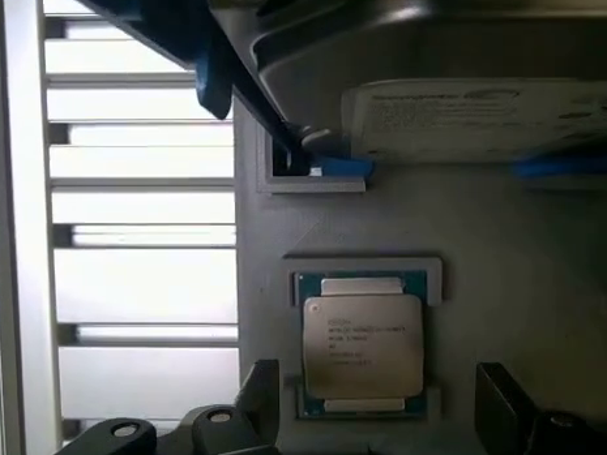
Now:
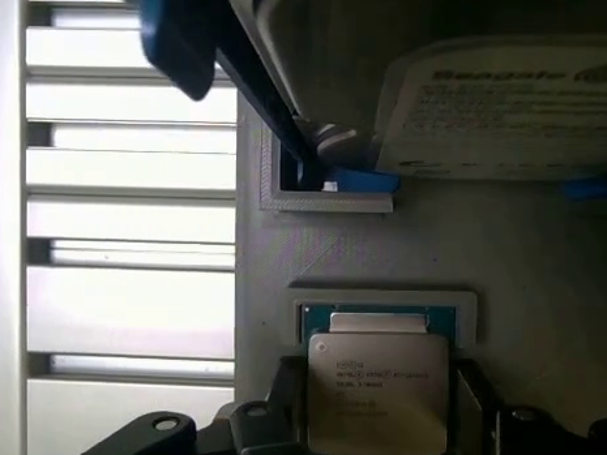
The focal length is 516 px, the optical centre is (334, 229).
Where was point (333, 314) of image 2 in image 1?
[323, 281]
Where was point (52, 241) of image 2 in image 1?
[74, 227]
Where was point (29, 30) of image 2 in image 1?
[47, 43]
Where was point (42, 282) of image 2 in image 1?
[67, 262]
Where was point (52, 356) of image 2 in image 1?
[78, 327]
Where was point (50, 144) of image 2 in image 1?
[68, 141]
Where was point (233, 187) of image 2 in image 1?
[231, 174]
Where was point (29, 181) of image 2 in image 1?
[52, 175]
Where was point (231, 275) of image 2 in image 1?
[233, 251]
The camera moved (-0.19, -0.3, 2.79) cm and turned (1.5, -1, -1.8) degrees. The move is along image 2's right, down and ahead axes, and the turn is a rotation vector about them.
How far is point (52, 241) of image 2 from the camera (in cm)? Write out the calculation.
In image 1: (74, 227)
Lens distortion: small
Corrected for the turn = (74, 227) rotated by (-1.5, 1, 1.8) degrees = (85, 233)
Shift in x = 85 - 52 = 33 px
Pixels from centre = 85 - 334 = -249 px
Depth = (focal length * move right - pixels from centre * move ahead) / shift = (516 * (-0.19) - (-249) * 2.79) / 33 = (-98.04 - (-694.71)) / 33 = 596.67 / 33 = 18.1 cm
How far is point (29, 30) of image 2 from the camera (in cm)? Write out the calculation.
In image 1: (47, 43)
Lens distortion: small
Corrected for the turn = (47, 43) rotated by (-1.5, 1, 1.8) degrees = (67, 51)
Shift in x = 67 - 29 = 38 px
Pixels from centre = 67 - 334 = -267 px
Depth = (focal length * move right - pixels from centre * move ahead) / shift = (516 * (-0.19) - (-267) * 2.79) / 38 = (-98.04 - (-744.93)) / 38 = 646.89 / 38 = 17.0 cm
